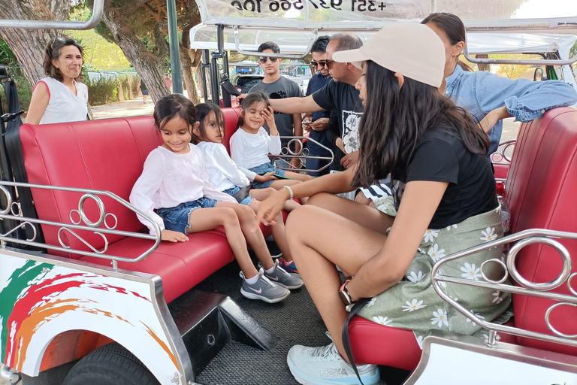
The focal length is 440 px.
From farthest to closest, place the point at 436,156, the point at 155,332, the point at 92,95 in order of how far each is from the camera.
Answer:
the point at 92,95
the point at 155,332
the point at 436,156

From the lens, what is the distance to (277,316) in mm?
2215

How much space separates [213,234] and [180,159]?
482 millimetres

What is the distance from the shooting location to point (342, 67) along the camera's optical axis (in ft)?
9.05

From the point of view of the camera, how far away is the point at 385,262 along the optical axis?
137 cm

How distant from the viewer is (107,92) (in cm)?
2264

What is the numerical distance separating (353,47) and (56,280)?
6.94 feet

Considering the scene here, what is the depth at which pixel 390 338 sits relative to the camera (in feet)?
4.86

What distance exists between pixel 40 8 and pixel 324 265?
5713 mm

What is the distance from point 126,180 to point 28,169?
1.65ft

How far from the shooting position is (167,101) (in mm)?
2480

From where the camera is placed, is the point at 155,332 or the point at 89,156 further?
the point at 89,156

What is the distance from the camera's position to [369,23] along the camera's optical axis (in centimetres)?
311

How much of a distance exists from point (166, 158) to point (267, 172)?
113cm

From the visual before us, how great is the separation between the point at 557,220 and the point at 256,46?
4248 millimetres

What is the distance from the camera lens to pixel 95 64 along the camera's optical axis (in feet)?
101

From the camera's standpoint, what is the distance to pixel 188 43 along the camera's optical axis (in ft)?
38.1

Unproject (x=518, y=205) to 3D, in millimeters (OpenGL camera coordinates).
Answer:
(984, -56, -1894)

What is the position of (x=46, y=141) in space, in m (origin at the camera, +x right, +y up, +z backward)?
(-1.11, 0.23, -2.03)

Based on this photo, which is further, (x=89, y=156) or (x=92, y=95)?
(x=92, y=95)

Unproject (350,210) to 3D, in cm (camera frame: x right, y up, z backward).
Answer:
(28, -8, -198)

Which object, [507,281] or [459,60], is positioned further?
[459,60]

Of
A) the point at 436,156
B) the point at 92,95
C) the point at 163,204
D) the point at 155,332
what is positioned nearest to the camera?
the point at 436,156
